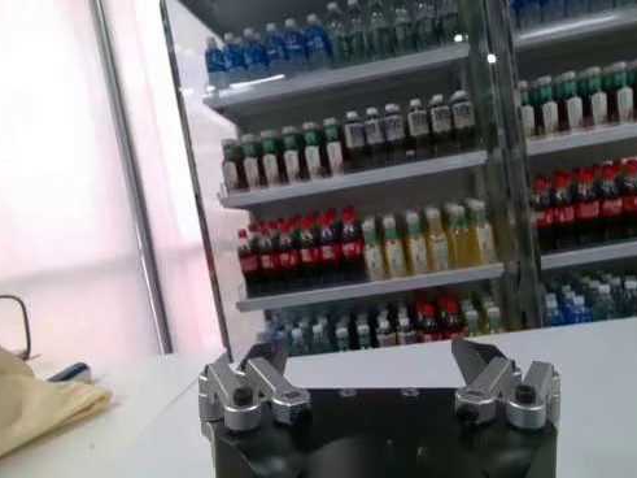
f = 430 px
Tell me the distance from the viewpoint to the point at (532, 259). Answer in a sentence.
The camera sees the point at (532, 259) at a depth of 1.21 m.
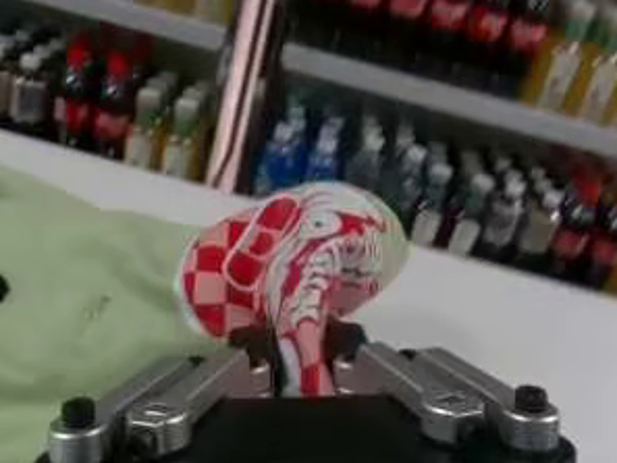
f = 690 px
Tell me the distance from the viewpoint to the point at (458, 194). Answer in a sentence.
The camera sees the point at (458, 194) at a depth of 1.28 m.
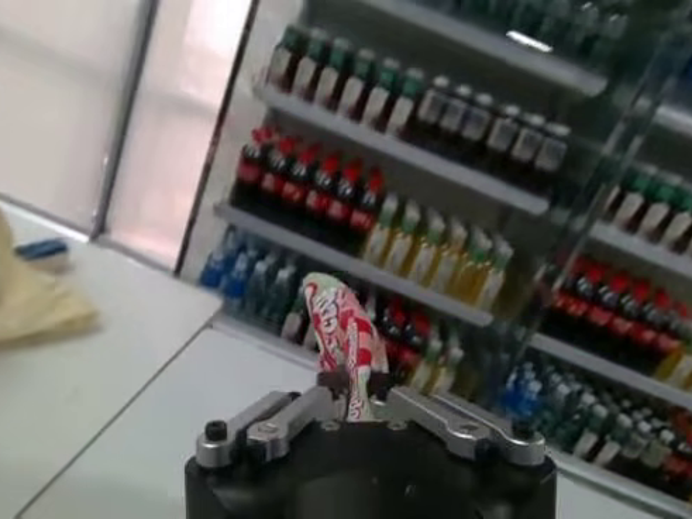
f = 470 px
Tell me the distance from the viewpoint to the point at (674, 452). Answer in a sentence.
The camera sees the point at (674, 452) at a depth of 1.44 m.
